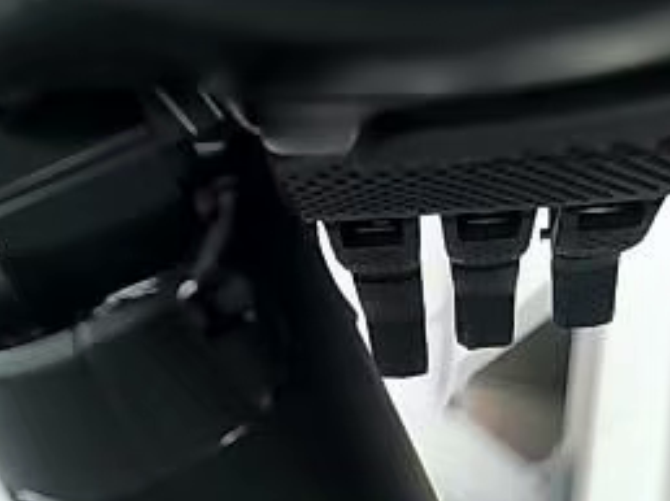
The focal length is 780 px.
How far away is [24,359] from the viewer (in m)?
0.062

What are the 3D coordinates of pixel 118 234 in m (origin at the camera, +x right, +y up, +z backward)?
(-0.017, 0.001, -0.063)

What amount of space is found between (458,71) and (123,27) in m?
0.023

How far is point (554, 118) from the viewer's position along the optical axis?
0.065 metres

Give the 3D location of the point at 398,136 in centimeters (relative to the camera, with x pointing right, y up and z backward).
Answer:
(0.5, 0.9, -6.6)

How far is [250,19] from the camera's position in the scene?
56 millimetres

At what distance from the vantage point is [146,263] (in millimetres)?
64

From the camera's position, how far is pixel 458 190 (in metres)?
0.077

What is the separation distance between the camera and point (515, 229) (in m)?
0.122

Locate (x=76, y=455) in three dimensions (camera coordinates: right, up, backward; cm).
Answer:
(-2.1, -1.7, -6.3)

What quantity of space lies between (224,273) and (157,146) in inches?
0.41

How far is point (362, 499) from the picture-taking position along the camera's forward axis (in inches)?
2.71

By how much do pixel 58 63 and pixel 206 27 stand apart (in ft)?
0.036

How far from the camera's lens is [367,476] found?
0.070 metres

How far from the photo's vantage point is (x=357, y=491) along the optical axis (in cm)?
6.9

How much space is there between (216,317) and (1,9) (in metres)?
0.024

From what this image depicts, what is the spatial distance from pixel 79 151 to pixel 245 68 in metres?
0.014
